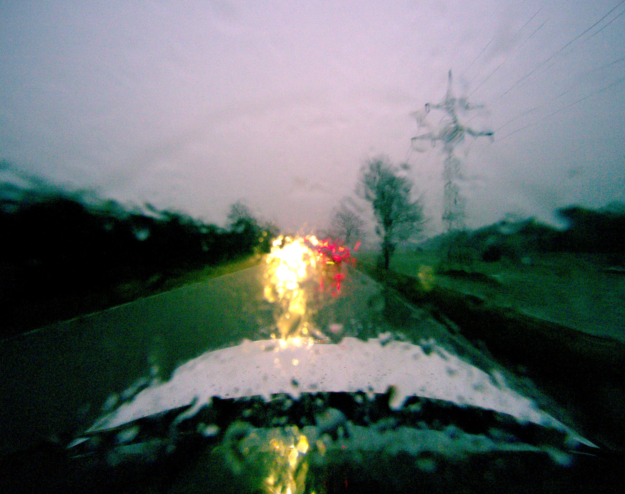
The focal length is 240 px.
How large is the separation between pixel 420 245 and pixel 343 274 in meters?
8.75

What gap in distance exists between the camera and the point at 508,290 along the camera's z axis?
2513 centimetres

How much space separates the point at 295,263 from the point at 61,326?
2109 cm

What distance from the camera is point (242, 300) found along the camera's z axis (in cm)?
704

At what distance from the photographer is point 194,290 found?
858cm

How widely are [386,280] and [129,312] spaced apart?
887cm

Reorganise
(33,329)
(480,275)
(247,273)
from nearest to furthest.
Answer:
(33,329), (247,273), (480,275)

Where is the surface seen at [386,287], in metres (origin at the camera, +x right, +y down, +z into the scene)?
(2.77, 1.49, 8.91)

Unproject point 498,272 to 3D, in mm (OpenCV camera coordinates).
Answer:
(31310, 4235, 39528)

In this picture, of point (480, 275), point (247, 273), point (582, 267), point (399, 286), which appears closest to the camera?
point (399, 286)

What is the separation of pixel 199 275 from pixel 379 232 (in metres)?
19.5

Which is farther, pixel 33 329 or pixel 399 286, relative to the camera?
pixel 399 286

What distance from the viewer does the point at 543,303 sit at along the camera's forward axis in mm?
19250

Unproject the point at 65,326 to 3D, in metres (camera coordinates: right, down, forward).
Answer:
(-5.12, 1.62, 5.15)

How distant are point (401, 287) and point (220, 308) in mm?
6055

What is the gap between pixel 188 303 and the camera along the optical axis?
6.93 meters

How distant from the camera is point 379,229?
26064 mm

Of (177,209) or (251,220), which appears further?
(251,220)

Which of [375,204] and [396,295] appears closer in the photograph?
[396,295]

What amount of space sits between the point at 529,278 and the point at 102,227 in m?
45.8

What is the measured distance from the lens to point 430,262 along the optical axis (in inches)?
293

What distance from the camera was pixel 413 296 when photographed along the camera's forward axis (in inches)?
275

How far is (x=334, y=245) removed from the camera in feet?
52.2
